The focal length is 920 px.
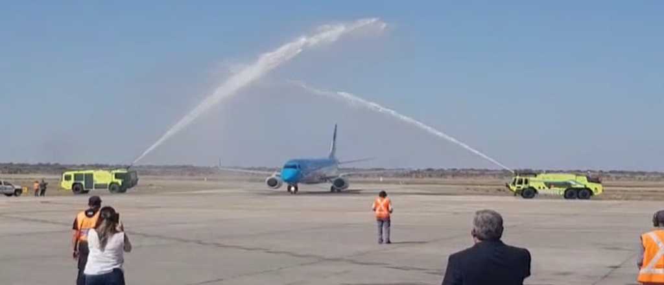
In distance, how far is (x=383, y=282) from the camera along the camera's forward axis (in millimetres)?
15453

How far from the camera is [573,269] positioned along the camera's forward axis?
17.9 metres

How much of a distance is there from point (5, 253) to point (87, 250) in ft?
32.3

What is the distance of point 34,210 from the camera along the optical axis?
3969cm

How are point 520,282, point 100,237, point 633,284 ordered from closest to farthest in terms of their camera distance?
point 520,282
point 100,237
point 633,284

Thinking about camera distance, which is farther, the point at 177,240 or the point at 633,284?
the point at 177,240

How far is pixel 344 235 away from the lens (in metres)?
26.5

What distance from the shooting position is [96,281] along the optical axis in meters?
8.62

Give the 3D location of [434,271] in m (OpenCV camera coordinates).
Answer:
(1.93, 2.45, 17.33)

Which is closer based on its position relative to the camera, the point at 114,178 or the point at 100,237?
the point at 100,237

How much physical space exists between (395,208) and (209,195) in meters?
20.6

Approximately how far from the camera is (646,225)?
3309 cm

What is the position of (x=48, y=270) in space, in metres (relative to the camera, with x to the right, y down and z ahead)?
(-5.25, 2.37, 16.94)

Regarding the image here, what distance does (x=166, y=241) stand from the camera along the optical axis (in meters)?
23.6

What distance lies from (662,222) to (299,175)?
206ft

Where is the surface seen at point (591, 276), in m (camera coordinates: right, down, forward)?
(4.74, 2.45, 16.69)

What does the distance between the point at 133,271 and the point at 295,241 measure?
7635mm

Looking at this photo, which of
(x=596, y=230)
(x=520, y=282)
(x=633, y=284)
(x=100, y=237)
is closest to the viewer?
(x=520, y=282)

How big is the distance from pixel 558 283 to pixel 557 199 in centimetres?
4968

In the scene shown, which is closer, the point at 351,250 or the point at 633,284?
the point at 633,284

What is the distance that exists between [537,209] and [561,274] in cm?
2921

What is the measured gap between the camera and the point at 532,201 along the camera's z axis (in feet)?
190

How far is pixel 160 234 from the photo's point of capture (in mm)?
26016
